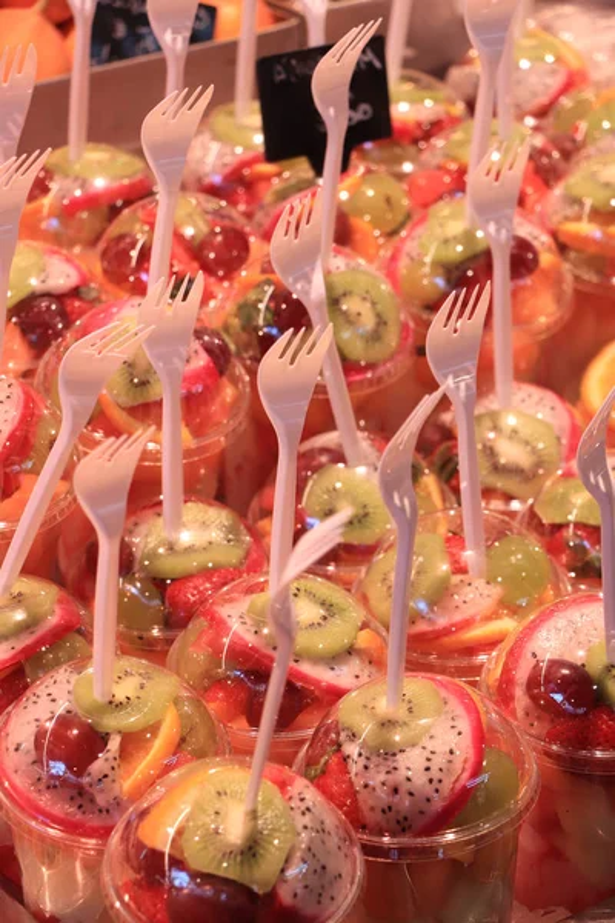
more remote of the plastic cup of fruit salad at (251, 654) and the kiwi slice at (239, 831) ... The plastic cup of fruit salad
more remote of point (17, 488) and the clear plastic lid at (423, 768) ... Point (17, 488)
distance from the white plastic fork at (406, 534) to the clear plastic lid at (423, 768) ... 9 centimeters
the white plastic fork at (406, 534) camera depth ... 83 centimeters
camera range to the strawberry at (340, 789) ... 84 centimeters
